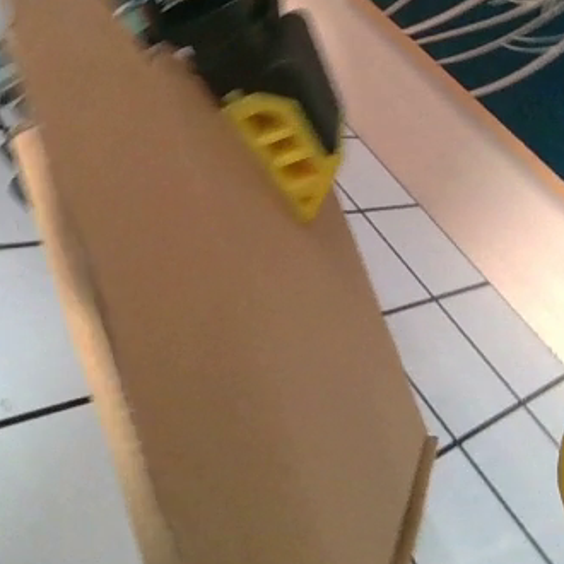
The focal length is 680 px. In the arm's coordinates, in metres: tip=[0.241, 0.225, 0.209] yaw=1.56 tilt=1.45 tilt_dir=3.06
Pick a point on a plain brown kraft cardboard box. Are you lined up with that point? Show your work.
Plain brown kraft cardboard box: pixel (272, 450)
Spot straight below the gripper: (165, 513)
Offset right in the picture ~ 0.030 m
Offset up in the picture ~ 0.028 m
Picture right, in the arm's axes = (cos(yaw), sin(yaw)) = (cos(1.56), sin(1.56)) = (0.011, 1.000)
Picture up, in the arm's axes = (-sin(yaw), cos(yaw)) = (-1.000, 0.011)
Move = offset right * picture right + offset up * picture up = 0.030 * (0.011, 1.000) + 0.028 * (-1.000, 0.011) = (-0.028, 0.030) m
New position = tip + move = (0.241, 0.225) + (-0.028, 0.030) = (0.213, 0.255) m
Length of the move = sqrt((-0.028)**2 + 0.030**2) = 0.041 m
Lined up (within 0.02 m)? 0.041 >= 0.02, so no
